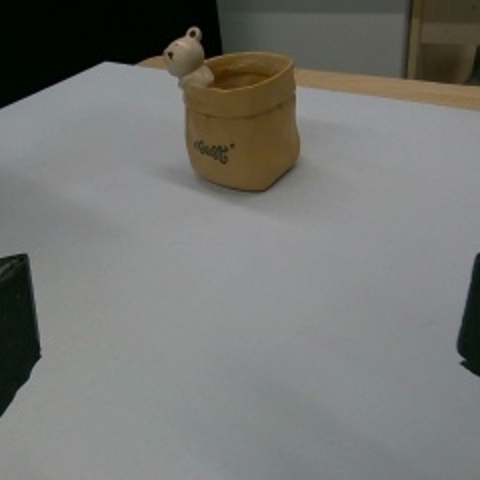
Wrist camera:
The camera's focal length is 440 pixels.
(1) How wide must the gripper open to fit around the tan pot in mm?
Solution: Roughly 74 mm.
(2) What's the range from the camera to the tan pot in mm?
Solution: That's 283 mm.
